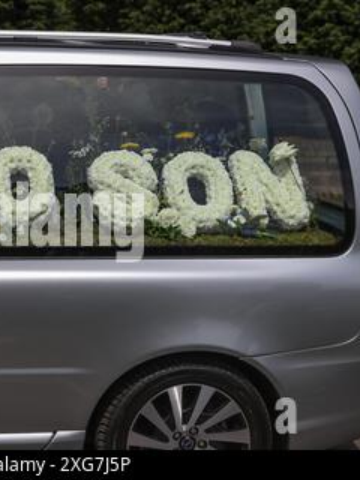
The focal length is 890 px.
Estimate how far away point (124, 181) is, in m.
3.340
